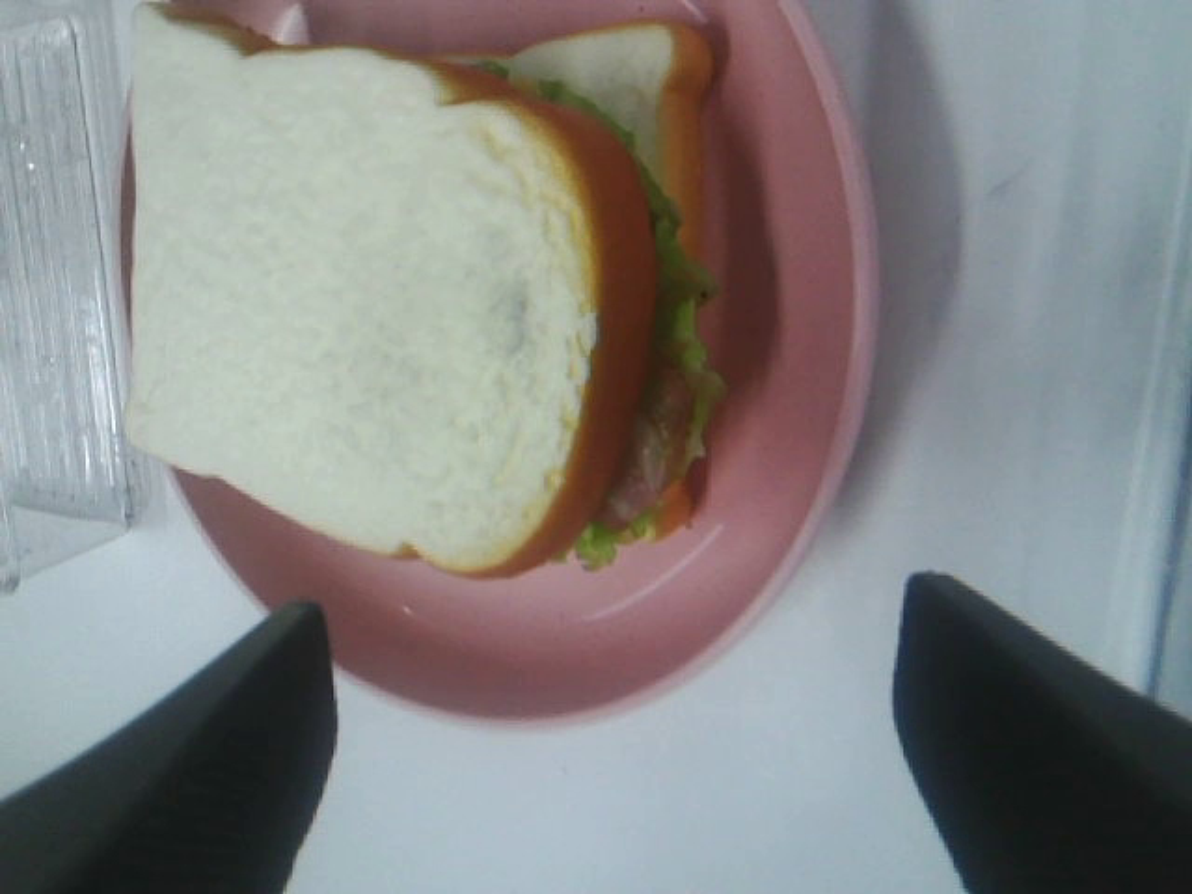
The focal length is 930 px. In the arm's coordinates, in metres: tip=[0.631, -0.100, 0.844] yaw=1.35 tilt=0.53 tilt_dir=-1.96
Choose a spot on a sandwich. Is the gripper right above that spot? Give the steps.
Sandwich: pixel (354, 298)
Where the gripper would land: (787, 473)
Offset right in the image ≈ -0.081 m
Offset up in the image ≈ 0.033 m
Image right, in the arm's axes = (cos(yaw), sin(yaw)) = (cos(1.35), sin(1.35)) = (0.219, 0.976)
Image up, in the arm's axes = (-sin(yaw), cos(yaw)) = (-0.976, 0.219)
Move = offset right × image right + offset up × image up = -0.081 × (0.219, 0.976) + 0.033 × (-0.976, 0.219) = (-0.050, -0.072) m
New position = tip + move = (0.631, -0.100) + (-0.050, -0.072) = (0.581, -0.172) m
Length of the move = √((-0.050)² + (-0.072)²) = 0.088 m
Lined up (within 0.02 m)? 0.088 ≥ 0.02, so no
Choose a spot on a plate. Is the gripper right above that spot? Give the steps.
Plate: pixel (783, 375)
Where the gripper would land: (787, 473)
Offset right in the image ≈ -0.006 m
Offset up in the image ≈ 0.017 m
Image right, in the arm's axes = (cos(yaw), sin(yaw)) = (cos(1.35), sin(1.35)) = (0.219, 0.976)
Image up, in the arm's axes = (-sin(yaw), cos(yaw)) = (-0.976, 0.219)
Move = offset right × image right + offset up × image up = -0.006 × (0.219, 0.976) + 0.017 × (-0.976, 0.219) = (-0.018, -0.002) m
New position = tip + move = (0.631, -0.100) + (-0.018, -0.002) = (0.613, -0.102) m
Length of the move = √((-0.018)² + (-0.002)²) = 0.018 m
Lined up (within 0.02 m)? 0.018 < 0.02, so yes
